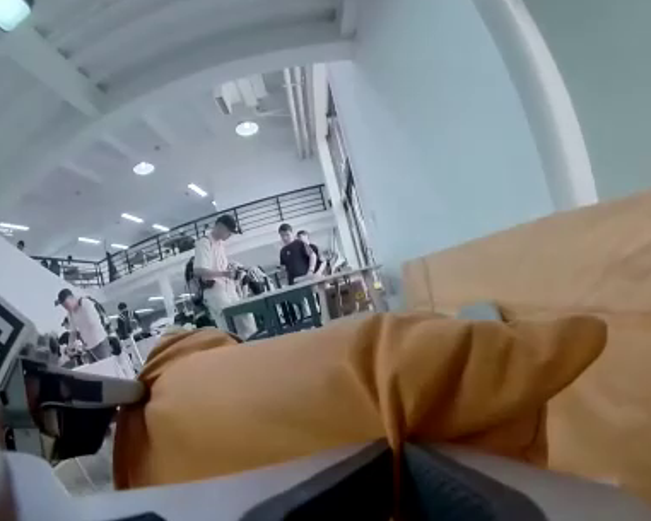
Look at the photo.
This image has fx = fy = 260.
Please tell me whether point (x=366, y=103) or point (x=375, y=229) is farther from the camera. -> point (x=375, y=229)
Depth of point (x=489, y=205) from the viewer? (Unit: m) Just the number. -> 0.72
Would you say point (x=311, y=304) lies more than 1 m from where the camera is? Yes or no? -> yes
